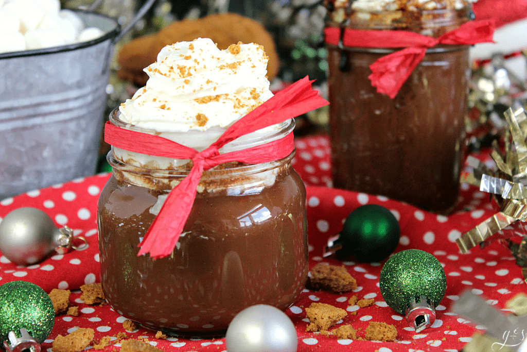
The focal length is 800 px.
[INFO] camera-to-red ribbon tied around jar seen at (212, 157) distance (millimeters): 300
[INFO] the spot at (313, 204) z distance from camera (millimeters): 431
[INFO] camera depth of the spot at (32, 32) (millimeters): 419
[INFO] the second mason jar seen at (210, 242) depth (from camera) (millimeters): 306
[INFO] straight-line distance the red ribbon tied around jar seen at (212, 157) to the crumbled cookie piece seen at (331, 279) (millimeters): 99
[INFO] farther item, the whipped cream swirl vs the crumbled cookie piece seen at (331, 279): crumbled cookie piece
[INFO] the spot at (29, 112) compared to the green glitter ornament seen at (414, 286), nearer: green glitter ornament seen at (414, 286)
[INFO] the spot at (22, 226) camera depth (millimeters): 372
